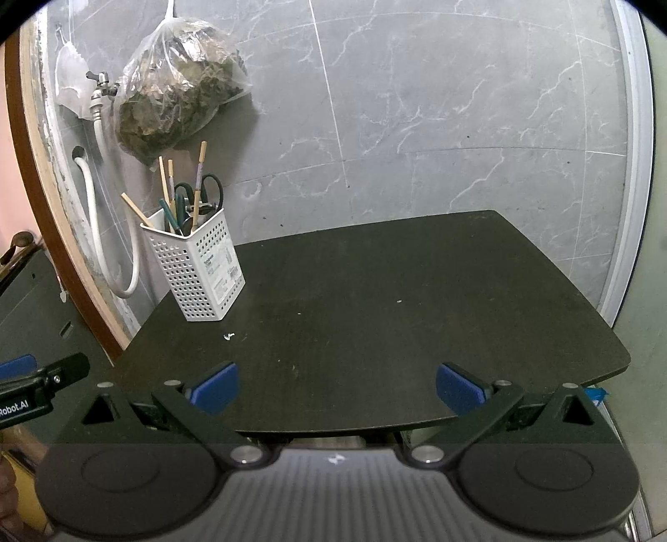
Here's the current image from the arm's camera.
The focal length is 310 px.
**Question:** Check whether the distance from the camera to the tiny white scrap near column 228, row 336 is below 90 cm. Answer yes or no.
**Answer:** Yes.

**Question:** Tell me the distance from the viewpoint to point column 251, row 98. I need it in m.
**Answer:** 0.512 m.

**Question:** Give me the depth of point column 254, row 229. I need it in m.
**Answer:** 0.670 m.

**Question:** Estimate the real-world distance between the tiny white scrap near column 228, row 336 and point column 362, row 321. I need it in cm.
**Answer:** 18.5 cm.

